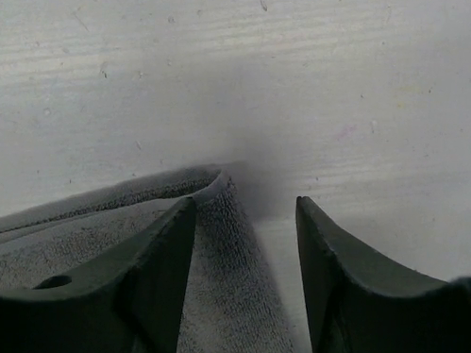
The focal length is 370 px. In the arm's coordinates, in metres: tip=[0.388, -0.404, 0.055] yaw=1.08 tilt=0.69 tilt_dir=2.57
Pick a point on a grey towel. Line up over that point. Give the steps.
Grey towel: at (234, 323)
Going straight down, the gripper lands at: (244, 177)
Gap right in the image ~ -0.005 m
Gap up in the image ~ -0.078 m
Image right, in the arm's axes = (cos(yaw), sin(yaw)) = (cos(1.08), sin(1.08)) = (0.471, 0.882)
Image up, in the arm's axes = (-sin(yaw), cos(yaw)) = (-0.882, 0.471)
Move = gap right * image right + gap up * image up = -0.005 * (0.471, 0.882) + (-0.078) * (-0.882, 0.471) = (0.066, -0.041) m
New position = tip + move = (0.388, -0.404) + (0.066, -0.041) = (0.454, -0.445) m
Distance to move = sqrt(0.066**2 + (-0.041)**2) = 0.078 m
Already lined up (within 0.02 m)? 0.078 >= 0.02, so no
